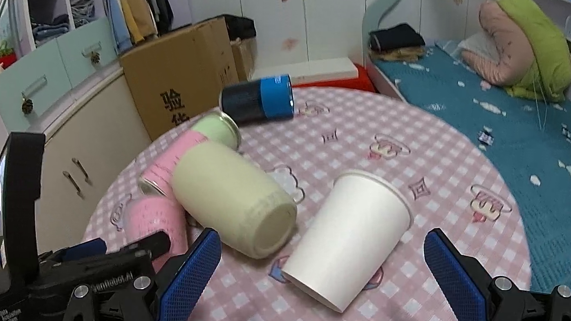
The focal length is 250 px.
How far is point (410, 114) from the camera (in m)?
0.372
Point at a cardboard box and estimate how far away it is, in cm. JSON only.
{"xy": [177, 74], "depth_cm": 86.4}
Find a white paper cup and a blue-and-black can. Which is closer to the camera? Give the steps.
White paper cup: at (363, 219), depth ≈ 16.1 cm
Blue-and-black can: at (265, 99), depth ≈ 35.8 cm
Depths: 16.1 < 35.8
Answer: white paper cup
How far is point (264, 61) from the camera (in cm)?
157.1
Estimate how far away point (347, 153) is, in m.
0.313
